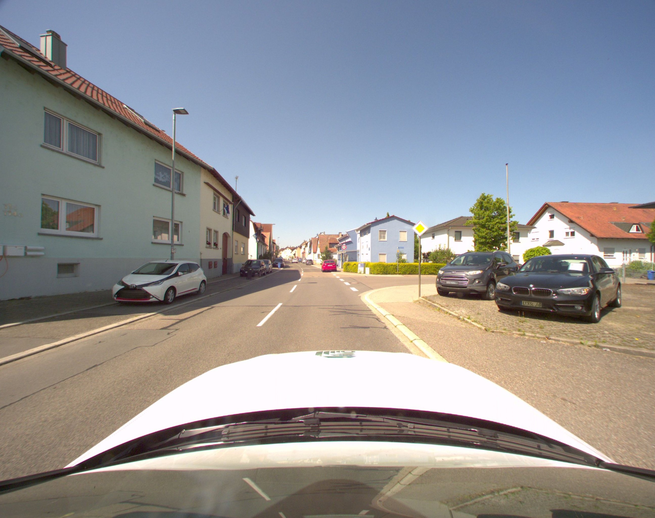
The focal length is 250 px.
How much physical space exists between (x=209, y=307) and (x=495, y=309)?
8.54 meters

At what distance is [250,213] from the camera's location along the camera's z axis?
3232 centimetres

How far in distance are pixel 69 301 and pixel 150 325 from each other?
4386mm

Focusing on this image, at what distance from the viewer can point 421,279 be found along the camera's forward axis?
63.3 feet

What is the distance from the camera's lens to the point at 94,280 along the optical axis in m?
9.69

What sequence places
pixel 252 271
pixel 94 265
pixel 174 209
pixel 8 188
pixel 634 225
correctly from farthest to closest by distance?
pixel 634 225 → pixel 252 271 → pixel 174 209 → pixel 94 265 → pixel 8 188

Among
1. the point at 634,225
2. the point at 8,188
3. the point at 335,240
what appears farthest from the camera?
the point at 335,240

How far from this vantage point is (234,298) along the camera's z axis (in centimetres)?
978

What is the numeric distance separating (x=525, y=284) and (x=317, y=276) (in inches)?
720

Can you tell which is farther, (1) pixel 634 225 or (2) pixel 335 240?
(2) pixel 335 240

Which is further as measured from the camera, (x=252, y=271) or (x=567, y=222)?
(x=567, y=222)

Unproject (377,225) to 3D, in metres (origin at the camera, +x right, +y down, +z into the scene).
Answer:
(5.43, -3.76, 29.30)

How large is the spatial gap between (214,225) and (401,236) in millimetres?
20559

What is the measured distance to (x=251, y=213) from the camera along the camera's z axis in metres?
31.0

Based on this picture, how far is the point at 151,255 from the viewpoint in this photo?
12254mm

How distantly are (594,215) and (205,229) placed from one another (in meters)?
47.9

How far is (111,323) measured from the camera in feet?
19.2

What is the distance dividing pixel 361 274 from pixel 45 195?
21.1 meters

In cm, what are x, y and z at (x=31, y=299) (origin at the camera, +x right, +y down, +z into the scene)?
(-931, 128, 760)

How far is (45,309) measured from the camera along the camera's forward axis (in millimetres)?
6822

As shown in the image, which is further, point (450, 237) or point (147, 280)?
point (450, 237)

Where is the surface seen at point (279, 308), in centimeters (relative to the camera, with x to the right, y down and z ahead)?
(-169, 161, 780)

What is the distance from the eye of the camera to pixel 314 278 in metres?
20.0
